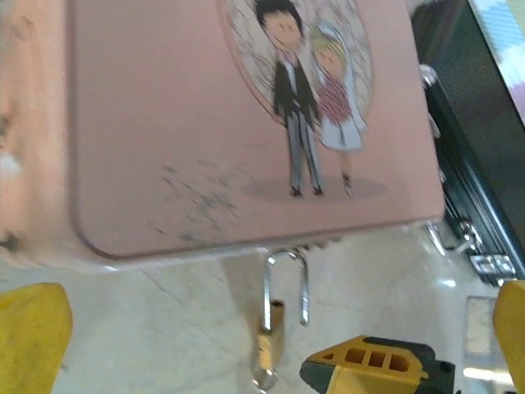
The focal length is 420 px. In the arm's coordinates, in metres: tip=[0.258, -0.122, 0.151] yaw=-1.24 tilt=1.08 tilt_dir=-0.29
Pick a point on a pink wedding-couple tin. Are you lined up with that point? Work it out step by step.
Pink wedding-couple tin: at (156, 80)
Where the gripper would land, going straight down: (151, 304)
Gap right in the image ≈ -0.007 m
Gap up in the image ≈ 0.071 m
Image right, in the arm's axes = (cos(yaw), sin(yaw)) = (cos(-1.24), sin(-1.24)) = (0.325, -0.946)
Image up, in the arm's axes = (-sin(yaw), cos(yaw)) = (0.946, 0.325)
Move = gap right × image right + gap up × image up = -0.007 × (0.325, -0.946) + 0.071 × (0.946, 0.325) = (0.065, 0.030) m
Goal = tip + move = (0.258, -0.122) + (0.065, 0.030) = (0.323, -0.092) m
Distance to move = √(0.065² + 0.030²) = 0.072 m
Lined up (within 0.02 m)? 0.072 ≥ 0.02, so no
